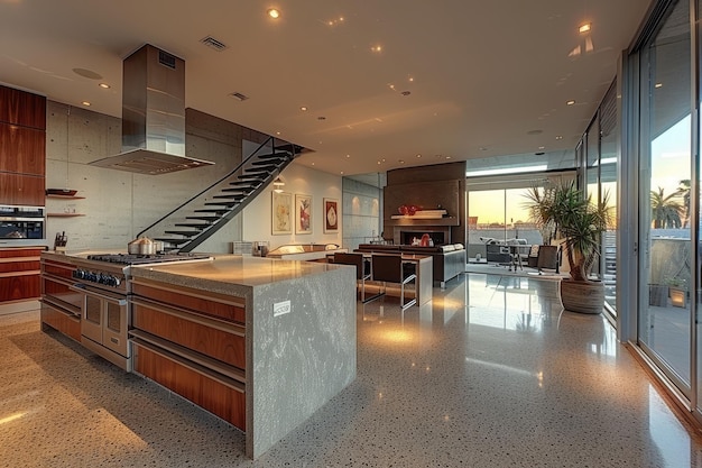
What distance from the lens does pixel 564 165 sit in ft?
35.6

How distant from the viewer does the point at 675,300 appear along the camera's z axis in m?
2.74

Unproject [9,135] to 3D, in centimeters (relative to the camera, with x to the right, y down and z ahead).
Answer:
(-482, -139, 463)

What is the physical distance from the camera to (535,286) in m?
7.18

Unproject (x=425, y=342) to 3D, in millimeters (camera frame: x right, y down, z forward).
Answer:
(807, 1177, 3549)

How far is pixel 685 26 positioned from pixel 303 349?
377 centimetres

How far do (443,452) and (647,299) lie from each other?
9.78 feet

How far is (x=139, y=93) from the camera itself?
3590mm

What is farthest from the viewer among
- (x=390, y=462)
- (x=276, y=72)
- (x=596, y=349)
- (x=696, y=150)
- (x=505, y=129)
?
(x=505, y=129)

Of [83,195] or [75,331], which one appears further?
[83,195]

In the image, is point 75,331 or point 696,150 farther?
point 75,331

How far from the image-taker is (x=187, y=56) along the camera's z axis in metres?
3.73

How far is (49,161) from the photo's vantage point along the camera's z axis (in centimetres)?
530

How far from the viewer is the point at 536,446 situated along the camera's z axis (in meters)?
1.86

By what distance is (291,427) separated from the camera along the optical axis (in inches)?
78.5

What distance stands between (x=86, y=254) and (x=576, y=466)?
175 inches

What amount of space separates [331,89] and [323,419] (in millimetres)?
4130

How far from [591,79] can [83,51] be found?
6.17 meters

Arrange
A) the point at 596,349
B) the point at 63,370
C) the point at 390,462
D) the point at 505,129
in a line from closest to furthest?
the point at 390,462 → the point at 63,370 → the point at 596,349 → the point at 505,129

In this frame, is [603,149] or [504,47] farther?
[603,149]

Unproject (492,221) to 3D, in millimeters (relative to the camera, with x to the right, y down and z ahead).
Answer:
(5388, -469, 12453)

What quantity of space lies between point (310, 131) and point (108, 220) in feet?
13.5

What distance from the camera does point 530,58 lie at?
12.5 ft
